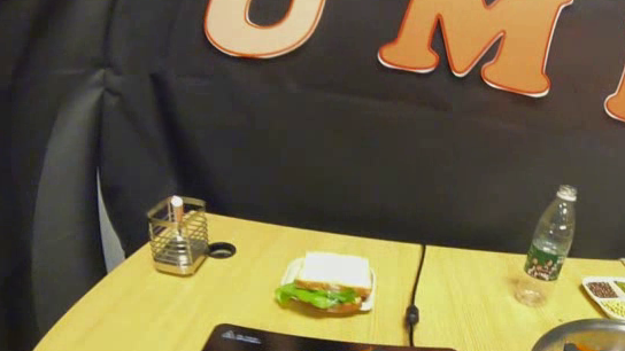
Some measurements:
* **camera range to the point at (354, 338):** 439 millimeters
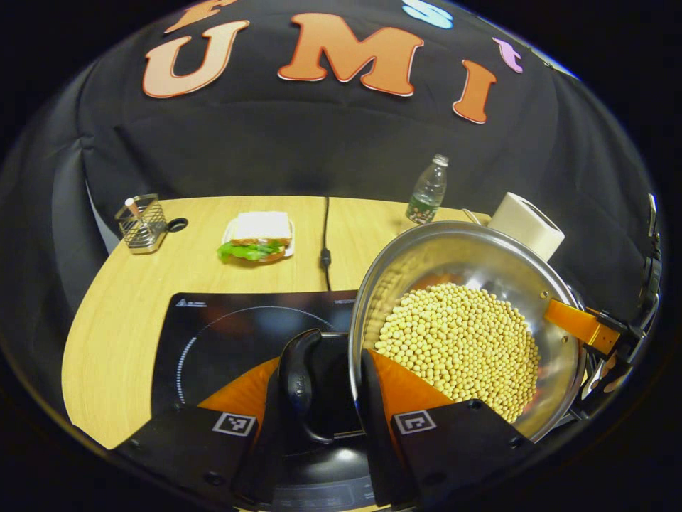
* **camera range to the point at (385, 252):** 179 millimeters
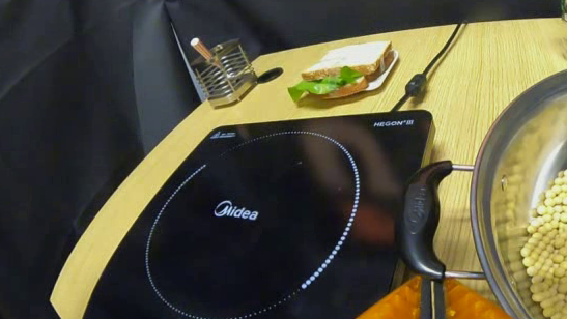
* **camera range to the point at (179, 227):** 263 millimeters
